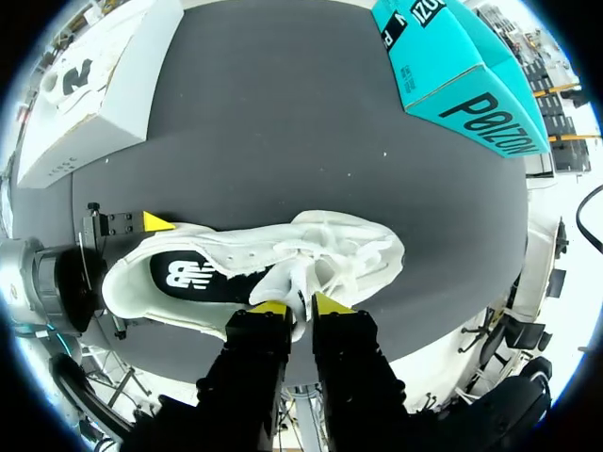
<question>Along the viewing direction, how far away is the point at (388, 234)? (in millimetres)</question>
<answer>180 mm from the camera.</answer>
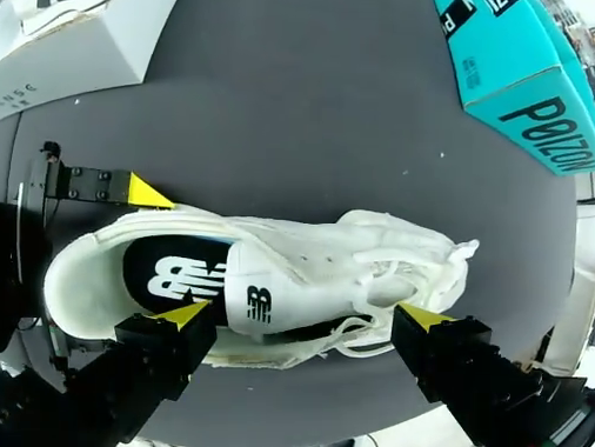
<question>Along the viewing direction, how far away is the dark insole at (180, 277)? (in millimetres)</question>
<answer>146 mm from the camera.</answer>
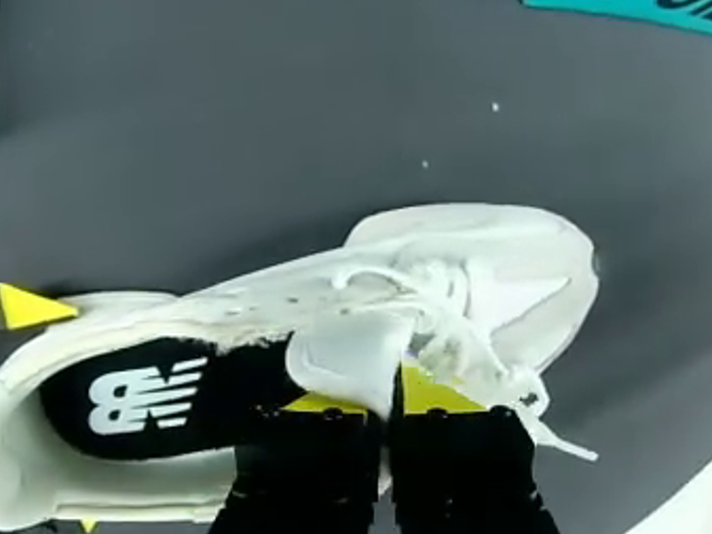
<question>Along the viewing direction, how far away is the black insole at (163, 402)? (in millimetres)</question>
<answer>173 mm from the camera.</answer>
